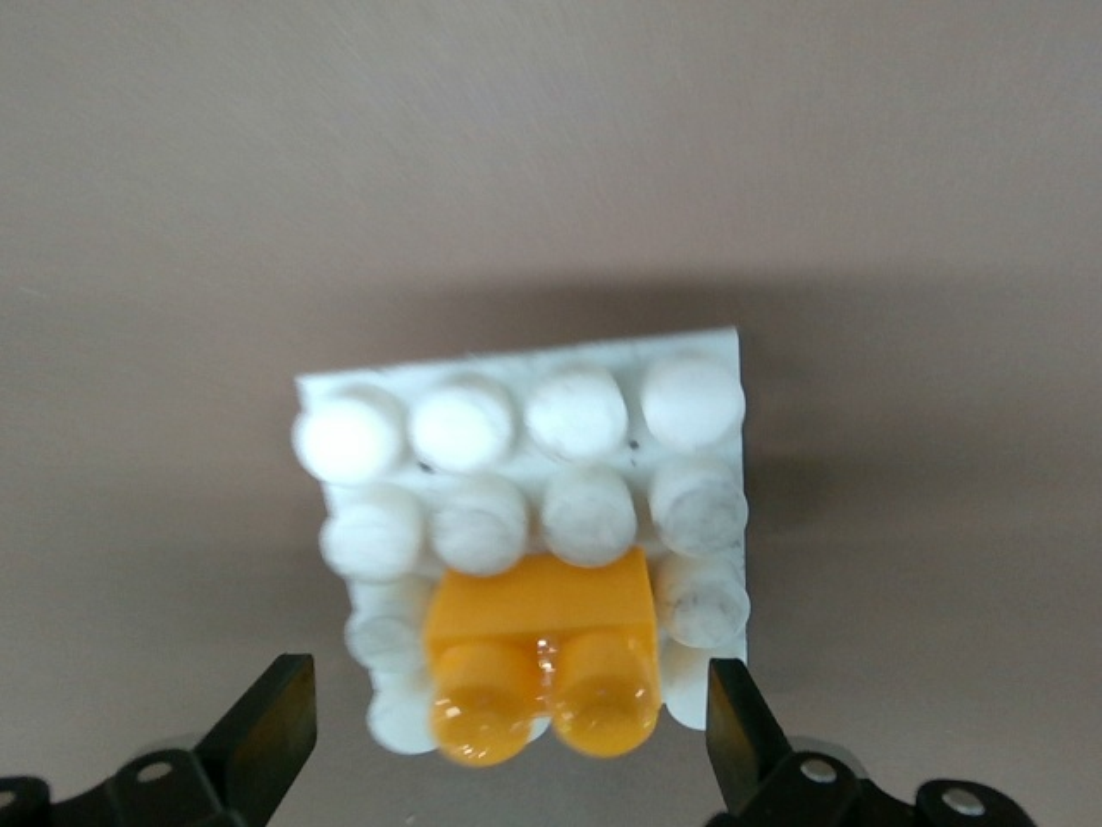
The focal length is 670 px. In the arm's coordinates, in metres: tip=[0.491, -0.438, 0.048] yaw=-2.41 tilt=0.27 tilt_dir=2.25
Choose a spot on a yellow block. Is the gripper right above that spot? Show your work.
Yellow block: pixel (544, 664)
Spot straight below the gripper: (514, 672)
Error right in the image: about 0.007 m
Error up in the image: about -0.004 m
Image right, in the arm's axes = (cos(yaw), sin(yaw)) = (cos(-2.41), sin(-2.41)) = (-0.744, -0.668)
Image up, in the arm's axes = (-sin(yaw), cos(yaw)) = (0.668, -0.744)
Move = error right * image right + error up * image up = 0.007 * (-0.744, -0.668) + (-0.004) * (0.668, -0.744) = (-0.008, -0.002) m
New position = tip + move = (0.491, -0.438) + (-0.008, -0.002) = (0.483, -0.440) m
Length of the move = sqrt((-0.008)^2 + (-0.002)^2) = 0.008 m
Lined up (within 0.02 m)? 0.008 < 0.02, so yes
